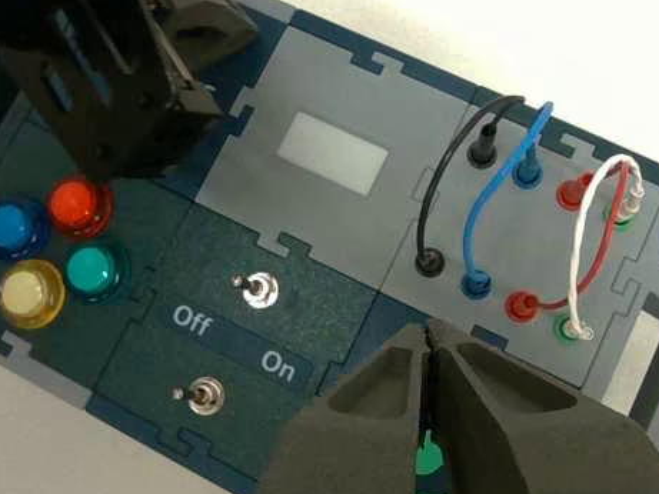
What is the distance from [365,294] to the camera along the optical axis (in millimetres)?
279

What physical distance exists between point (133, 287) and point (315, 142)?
0.110 meters

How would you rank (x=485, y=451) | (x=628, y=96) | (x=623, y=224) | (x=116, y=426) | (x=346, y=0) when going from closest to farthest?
(x=485, y=451) < (x=623, y=224) < (x=116, y=426) < (x=628, y=96) < (x=346, y=0)

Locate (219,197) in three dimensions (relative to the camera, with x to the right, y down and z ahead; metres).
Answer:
(-0.052, -0.024, 0.297)

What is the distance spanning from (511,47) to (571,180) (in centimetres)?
14.1

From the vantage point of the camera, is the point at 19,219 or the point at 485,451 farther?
the point at 19,219

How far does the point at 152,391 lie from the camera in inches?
11.36

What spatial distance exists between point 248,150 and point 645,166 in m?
0.187

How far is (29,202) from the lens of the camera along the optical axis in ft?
1.016

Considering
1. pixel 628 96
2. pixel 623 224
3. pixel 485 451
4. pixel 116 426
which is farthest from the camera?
pixel 628 96

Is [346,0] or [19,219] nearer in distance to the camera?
[19,219]

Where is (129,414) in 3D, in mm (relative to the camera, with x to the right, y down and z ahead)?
(-91, 77, 289)

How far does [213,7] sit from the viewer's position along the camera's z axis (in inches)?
9.17

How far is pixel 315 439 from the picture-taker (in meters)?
0.081

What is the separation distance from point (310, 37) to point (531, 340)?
18.0 cm

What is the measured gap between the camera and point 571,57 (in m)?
0.367

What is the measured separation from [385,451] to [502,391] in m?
0.028

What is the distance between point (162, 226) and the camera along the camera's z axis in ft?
0.982

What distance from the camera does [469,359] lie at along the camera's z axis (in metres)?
0.111

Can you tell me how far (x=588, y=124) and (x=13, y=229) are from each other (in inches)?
12.62

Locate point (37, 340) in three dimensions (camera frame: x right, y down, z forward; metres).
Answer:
(-0.137, 0.044, 0.301)

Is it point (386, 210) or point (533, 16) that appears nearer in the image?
point (386, 210)

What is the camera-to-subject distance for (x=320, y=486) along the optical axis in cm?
7.2
